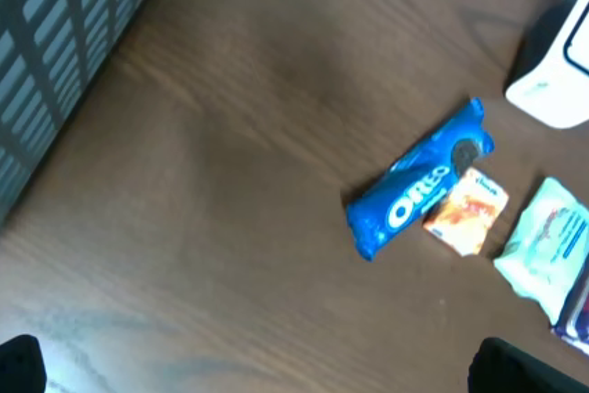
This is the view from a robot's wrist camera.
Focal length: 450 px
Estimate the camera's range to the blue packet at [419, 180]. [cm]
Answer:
The camera is 41.1 cm from the blue packet at [419, 180].
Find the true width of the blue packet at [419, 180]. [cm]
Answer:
Close to 5.4 cm.
